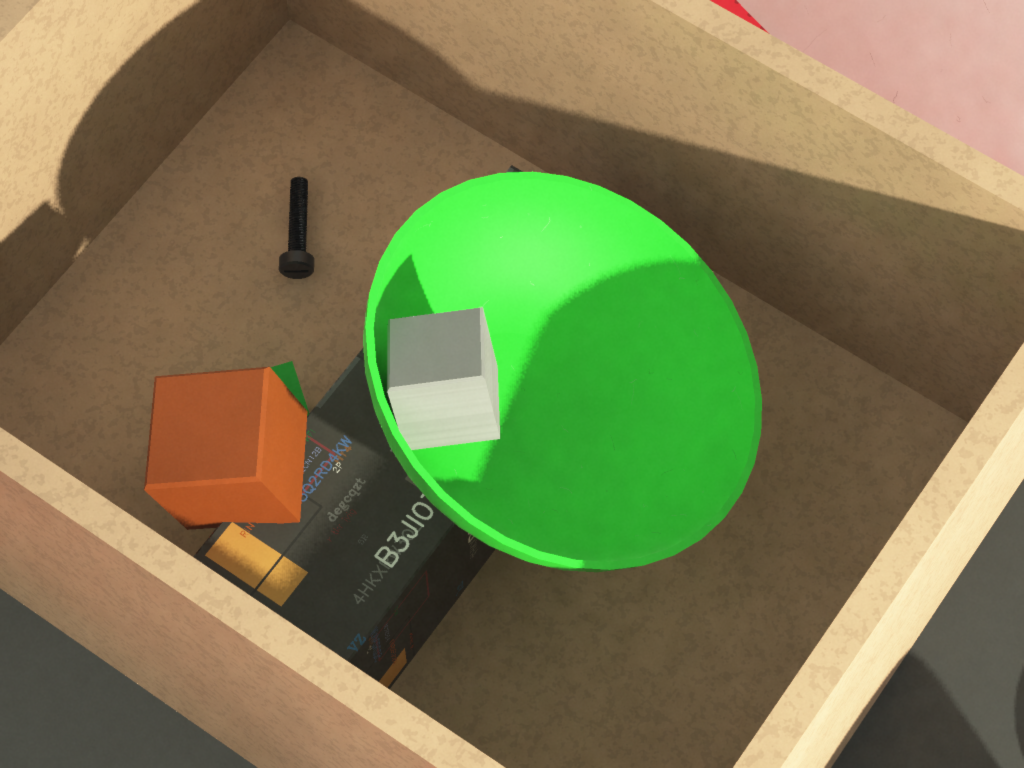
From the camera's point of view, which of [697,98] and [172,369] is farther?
[172,369]

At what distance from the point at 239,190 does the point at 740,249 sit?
8.77 inches

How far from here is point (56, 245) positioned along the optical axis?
1047mm

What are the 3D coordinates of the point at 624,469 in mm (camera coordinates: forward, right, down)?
(944, 43, 33)

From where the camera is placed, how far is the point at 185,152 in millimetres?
1094

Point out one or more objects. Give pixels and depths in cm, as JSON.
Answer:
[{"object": "bolt", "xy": [296, 252], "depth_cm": 105.3}]

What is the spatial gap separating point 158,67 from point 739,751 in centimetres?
37.2

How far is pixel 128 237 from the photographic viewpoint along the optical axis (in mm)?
1075

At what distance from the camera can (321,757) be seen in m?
0.89

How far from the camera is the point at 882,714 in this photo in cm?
97.9

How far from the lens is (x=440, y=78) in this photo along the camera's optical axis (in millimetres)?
1080

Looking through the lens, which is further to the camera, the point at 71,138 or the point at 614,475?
the point at 71,138

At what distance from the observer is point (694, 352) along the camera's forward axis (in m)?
0.95

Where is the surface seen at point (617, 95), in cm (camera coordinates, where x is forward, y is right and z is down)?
(99.7, 4.3, -11.6)

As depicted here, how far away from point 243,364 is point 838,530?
0.26 metres

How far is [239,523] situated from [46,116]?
0.18 m

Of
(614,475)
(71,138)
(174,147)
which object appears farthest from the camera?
(174,147)

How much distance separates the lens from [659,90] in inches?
38.33
